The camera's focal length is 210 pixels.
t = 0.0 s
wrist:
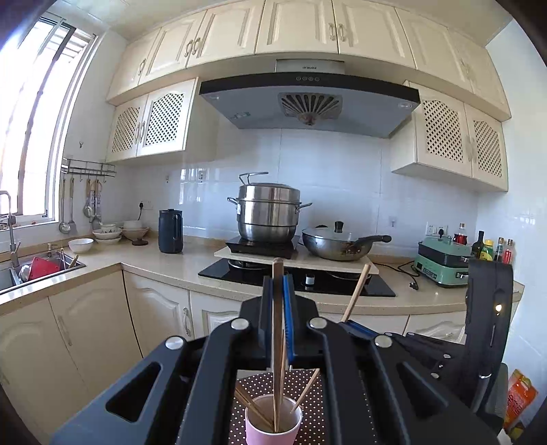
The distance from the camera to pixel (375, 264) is 1.069 m.
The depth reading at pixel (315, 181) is 1.152 m.
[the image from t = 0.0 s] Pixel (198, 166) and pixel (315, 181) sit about 0.759 m from each other.
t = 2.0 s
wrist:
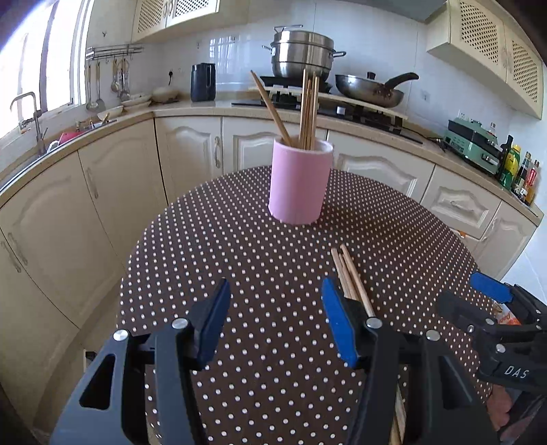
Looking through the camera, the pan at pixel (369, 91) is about 0.619 m away.
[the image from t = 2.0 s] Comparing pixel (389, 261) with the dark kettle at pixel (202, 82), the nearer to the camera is pixel (389, 261).
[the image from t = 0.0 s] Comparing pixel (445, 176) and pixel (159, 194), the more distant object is pixel (159, 194).
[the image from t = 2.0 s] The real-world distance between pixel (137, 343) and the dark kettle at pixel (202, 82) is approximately 1.203 m.
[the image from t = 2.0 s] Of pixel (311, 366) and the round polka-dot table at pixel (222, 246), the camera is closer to pixel (311, 366).
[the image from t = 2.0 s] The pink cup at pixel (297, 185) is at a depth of 0.264 m.
